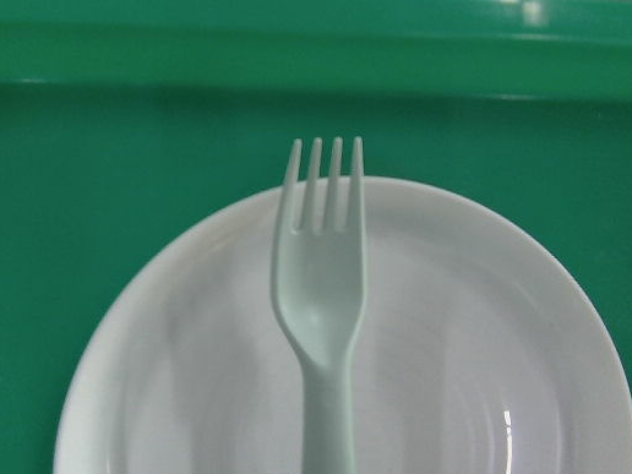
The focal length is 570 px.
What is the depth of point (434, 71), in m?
0.18
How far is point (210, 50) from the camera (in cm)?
17.0
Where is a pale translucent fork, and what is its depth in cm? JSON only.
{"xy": [317, 278], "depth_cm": 17.2}
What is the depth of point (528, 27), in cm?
16.9
